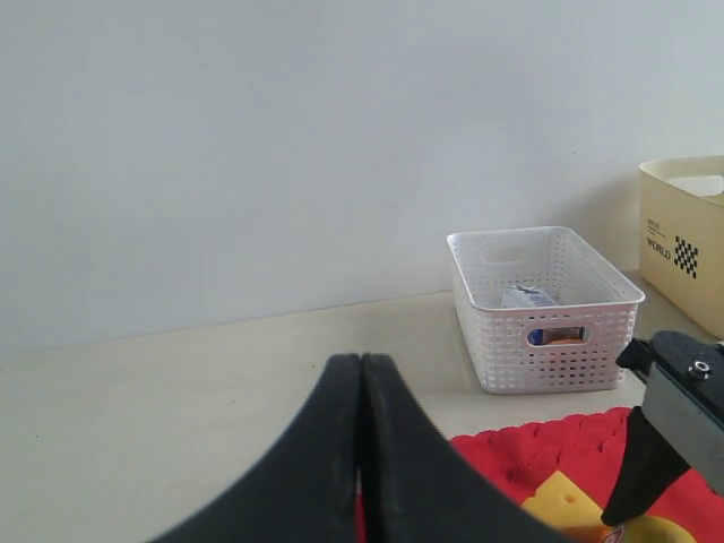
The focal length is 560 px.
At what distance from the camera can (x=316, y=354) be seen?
53.8 centimetres

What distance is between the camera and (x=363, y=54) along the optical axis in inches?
21.30

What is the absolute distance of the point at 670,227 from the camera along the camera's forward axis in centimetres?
54.2

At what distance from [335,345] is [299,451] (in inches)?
18.80

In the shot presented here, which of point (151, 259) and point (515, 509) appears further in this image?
point (151, 259)

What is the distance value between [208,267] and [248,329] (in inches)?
3.14

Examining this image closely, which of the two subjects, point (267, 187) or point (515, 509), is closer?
point (515, 509)

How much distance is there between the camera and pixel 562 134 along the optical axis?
59.3cm

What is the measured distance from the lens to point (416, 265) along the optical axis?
0.629 m

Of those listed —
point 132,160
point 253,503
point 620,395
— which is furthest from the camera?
point 132,160

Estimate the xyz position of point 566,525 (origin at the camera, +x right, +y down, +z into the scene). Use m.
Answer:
(0.106, 0.143, 0.288)

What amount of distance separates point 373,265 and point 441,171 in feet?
0.418

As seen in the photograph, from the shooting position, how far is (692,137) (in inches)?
24.04

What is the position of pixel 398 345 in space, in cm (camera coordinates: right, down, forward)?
(3.8, 9.6, 53.7)

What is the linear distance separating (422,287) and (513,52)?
0.875ft

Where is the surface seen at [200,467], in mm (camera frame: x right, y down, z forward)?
(-116, 161, 408)

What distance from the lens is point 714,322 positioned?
1.621 ft

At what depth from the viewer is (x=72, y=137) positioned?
54.0 cm

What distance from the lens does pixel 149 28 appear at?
1.683ft

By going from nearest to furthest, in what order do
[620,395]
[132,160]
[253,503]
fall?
[253,503], [620,395], [132,160]

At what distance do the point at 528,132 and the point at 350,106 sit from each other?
19.1 cm

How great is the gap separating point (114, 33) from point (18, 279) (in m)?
0.274

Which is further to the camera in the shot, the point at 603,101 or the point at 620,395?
the point at 603,101
